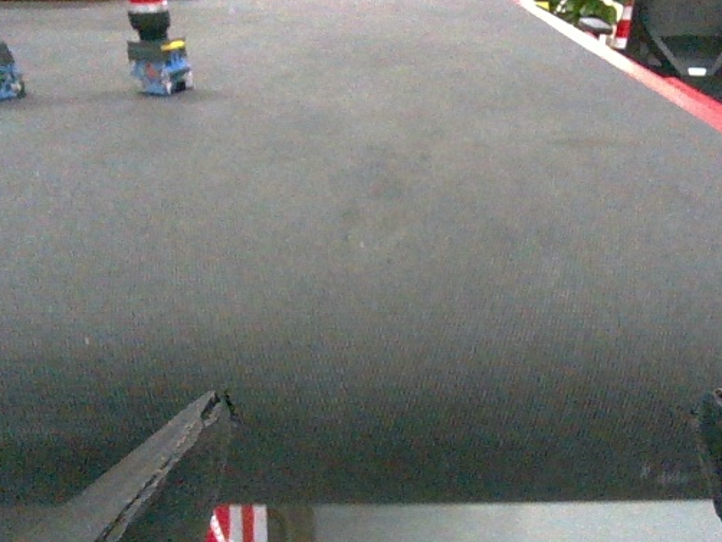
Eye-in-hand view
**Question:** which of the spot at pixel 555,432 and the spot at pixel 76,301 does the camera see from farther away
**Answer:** the spot at pixel 76,301

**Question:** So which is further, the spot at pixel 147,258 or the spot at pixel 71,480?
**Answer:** the spot at pixel 147,258

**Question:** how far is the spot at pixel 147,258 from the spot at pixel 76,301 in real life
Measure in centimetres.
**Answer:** approx. 3.3 centimeters

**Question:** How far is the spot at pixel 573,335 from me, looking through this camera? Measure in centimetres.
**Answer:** approx. 20.1 centimeters

